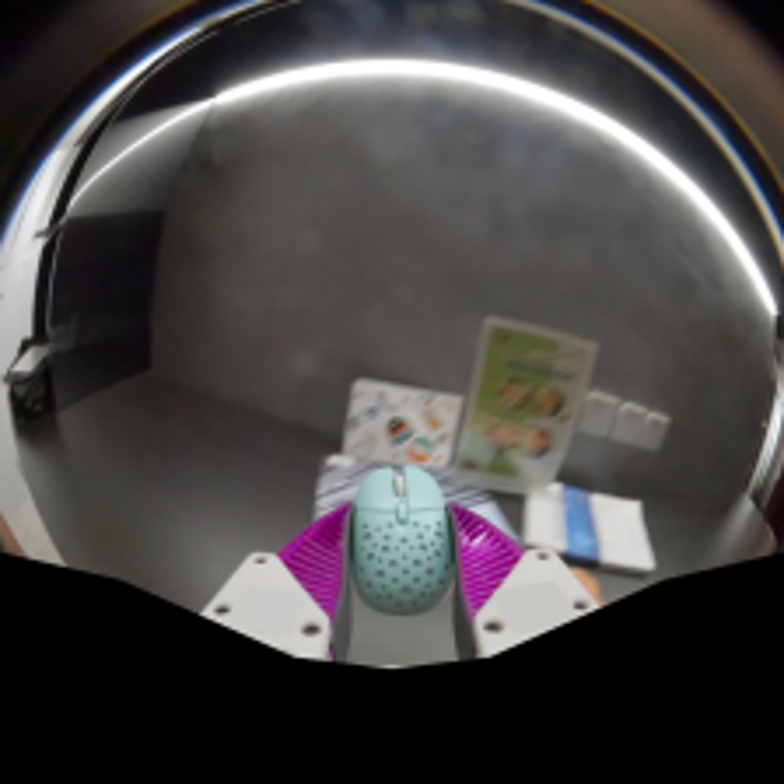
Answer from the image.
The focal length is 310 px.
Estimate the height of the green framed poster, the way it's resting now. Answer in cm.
Approximately 31.0 cm

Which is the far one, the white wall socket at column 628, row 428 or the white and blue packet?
The white wall socket

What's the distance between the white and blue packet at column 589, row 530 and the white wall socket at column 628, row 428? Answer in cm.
Approximately 27.9 cm

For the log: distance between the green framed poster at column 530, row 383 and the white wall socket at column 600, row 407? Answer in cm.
Approximately 22.3 cm

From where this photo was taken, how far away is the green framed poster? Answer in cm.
Approximately 49.6 cm

